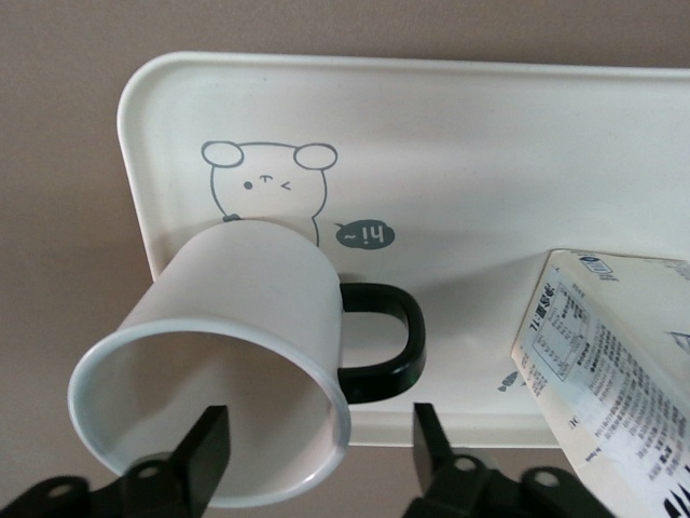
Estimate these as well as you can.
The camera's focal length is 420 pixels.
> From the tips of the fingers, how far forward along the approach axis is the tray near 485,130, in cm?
2.5
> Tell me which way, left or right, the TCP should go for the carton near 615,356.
right
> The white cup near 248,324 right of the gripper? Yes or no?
No
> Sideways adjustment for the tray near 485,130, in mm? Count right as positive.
+69
